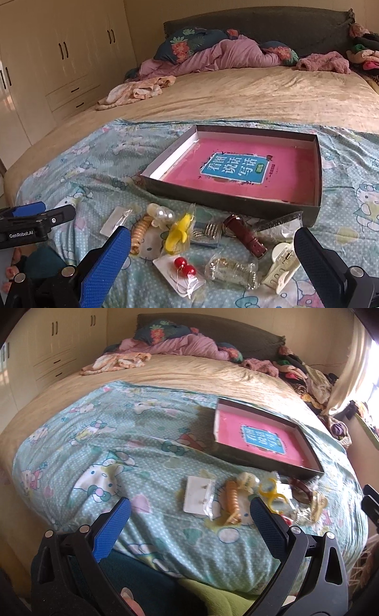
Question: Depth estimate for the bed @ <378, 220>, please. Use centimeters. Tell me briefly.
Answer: The bed @ <378, 220> sits about 18.8 cm away.

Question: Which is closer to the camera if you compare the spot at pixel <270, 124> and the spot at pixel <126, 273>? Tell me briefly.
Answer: That's the spot at pixel <126, 273>.

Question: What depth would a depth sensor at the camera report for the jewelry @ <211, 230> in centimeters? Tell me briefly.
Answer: Estimated at 25.7 cm.

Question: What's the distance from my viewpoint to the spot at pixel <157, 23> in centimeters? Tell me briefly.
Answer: Somewhere near 234.6 cm.

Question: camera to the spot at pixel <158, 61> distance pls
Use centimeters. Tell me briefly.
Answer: I'd say 148.6 cm.

